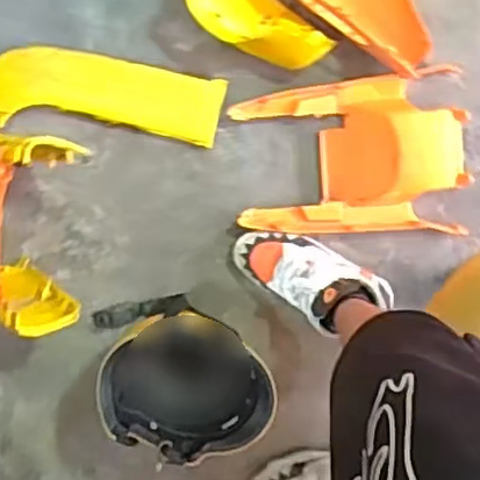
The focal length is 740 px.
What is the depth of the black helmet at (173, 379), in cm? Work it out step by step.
Endpoints: (96, 379), (274, 380)
True size ≈ 27.5 cm
Size in pixels = √((274 - 96)² + (380 - 379)²) = 178 px
Depth = focal length · true size / size in pixels = 740 · 27.5 / 178 = 114.3 cm
